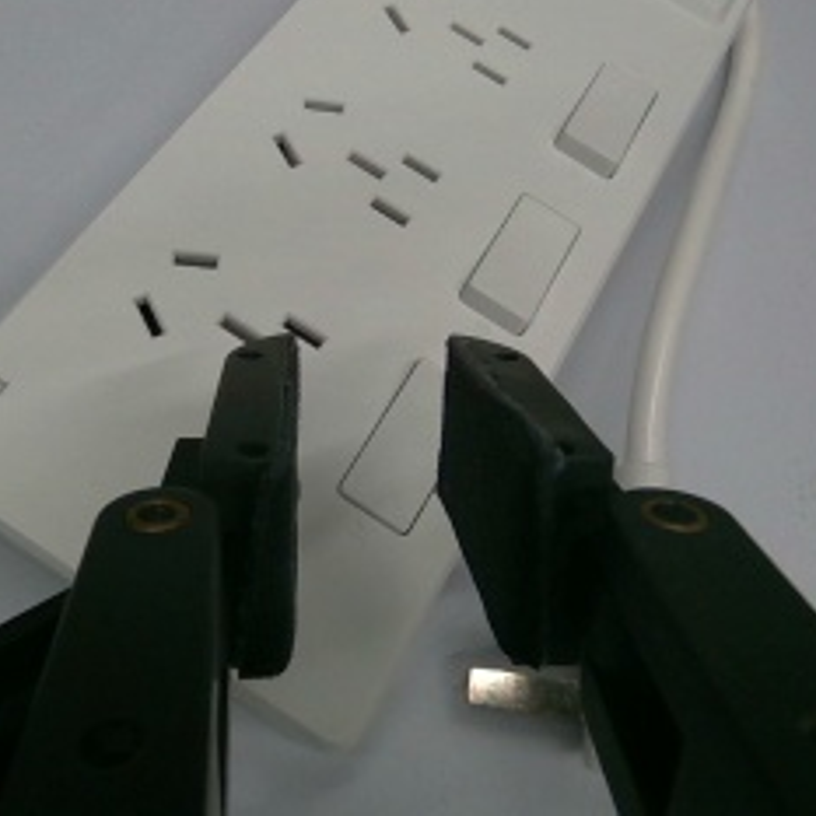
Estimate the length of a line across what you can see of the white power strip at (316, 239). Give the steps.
Physical span ≈ 8.5 cm
Edge pixels: (156, 154), (555, 366)
Span in the image = sqrt((555 - 156)^2 + (366 - 154)^2) = 452 px
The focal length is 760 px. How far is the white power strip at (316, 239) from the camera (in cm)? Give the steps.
Distance = focal length * physical span / span in the image = 760 * 8.5 / 452 = 14.3 cm
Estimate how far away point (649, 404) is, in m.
0.145
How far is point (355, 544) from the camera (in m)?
0.123
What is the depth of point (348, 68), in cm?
15.8
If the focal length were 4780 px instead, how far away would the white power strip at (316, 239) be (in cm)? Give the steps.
Distance = focal length * physical span / span in the image = 4780 * 8.5 / 452 = 89.9 cm
